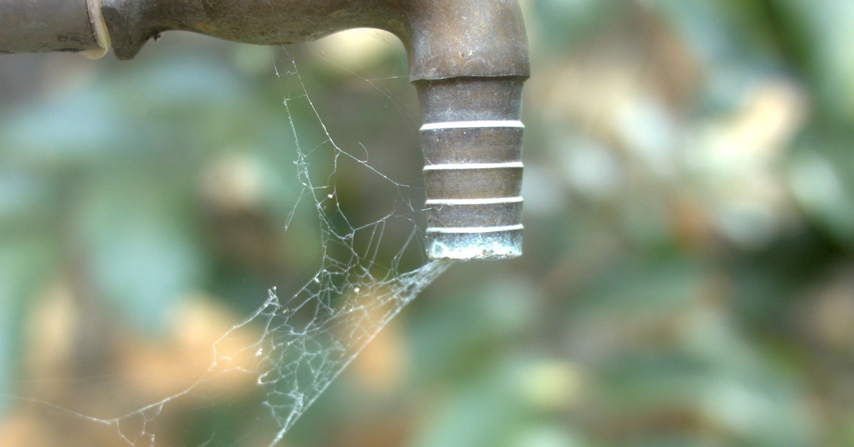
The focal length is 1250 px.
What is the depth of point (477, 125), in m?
0.20
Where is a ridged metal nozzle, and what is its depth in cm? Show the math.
Location: (473, 167)
Edge pixels: (470, 77), (475, 258)
Apparent size = √((475 - 470)² + (258 - 77)²) = 181 px
Physical size ≈ 2.9 cm
Depth = focal length · physical size / apparent size = 1250 · 2.9 / 181 = 20.0 cm
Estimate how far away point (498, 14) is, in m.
0.20
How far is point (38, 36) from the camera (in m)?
0.19
